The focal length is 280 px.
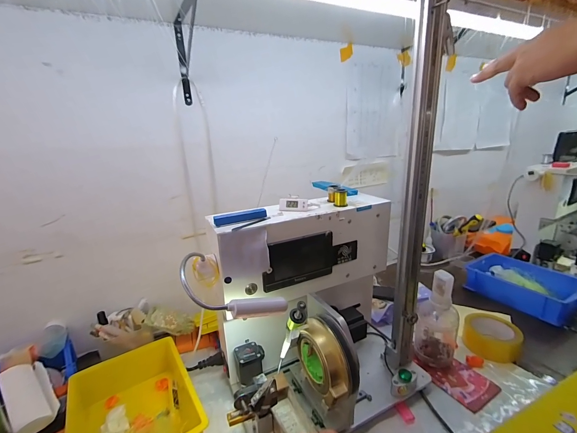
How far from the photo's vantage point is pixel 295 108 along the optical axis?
2.512ft

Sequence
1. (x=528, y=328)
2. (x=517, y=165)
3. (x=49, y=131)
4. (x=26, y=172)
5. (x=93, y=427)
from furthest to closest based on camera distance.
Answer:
1. (x=517, y=165)
2. (x=528, y=328)
3. (x=49, y=131)
4. (x=26, y=172)
5. (x=93, y=427)

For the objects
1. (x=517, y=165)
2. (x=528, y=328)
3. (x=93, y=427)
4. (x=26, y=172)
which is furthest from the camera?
(x=517, y=165)

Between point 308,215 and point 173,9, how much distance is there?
498 mm

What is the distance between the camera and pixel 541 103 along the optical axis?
1.23 metres

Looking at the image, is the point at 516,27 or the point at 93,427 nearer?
the point at 93,427

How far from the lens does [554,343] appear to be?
627 mm

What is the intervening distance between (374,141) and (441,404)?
67.7 centimetres

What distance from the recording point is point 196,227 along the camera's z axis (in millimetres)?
688

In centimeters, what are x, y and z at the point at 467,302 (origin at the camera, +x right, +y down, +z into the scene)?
(51.1, 24.5, 80.5)

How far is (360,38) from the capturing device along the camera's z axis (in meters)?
0.77

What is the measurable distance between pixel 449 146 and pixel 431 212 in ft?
0.80

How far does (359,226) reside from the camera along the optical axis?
0.54 meters

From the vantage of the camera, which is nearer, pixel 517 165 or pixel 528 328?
pixel 528 328

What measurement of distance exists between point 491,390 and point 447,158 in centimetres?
75.8

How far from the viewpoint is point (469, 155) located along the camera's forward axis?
99.3cm

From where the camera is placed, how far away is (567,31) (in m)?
0.32

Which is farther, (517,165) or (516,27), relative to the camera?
(517,165)

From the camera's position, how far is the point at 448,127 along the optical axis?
1.01 m

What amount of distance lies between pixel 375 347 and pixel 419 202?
1.126 ft

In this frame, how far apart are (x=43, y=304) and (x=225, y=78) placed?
64.6 centimetres

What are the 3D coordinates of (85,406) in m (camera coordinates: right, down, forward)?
(-0.376, 0.352, 0.514)

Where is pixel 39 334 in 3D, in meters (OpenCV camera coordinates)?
(-0.531, 0.250, 0.591)
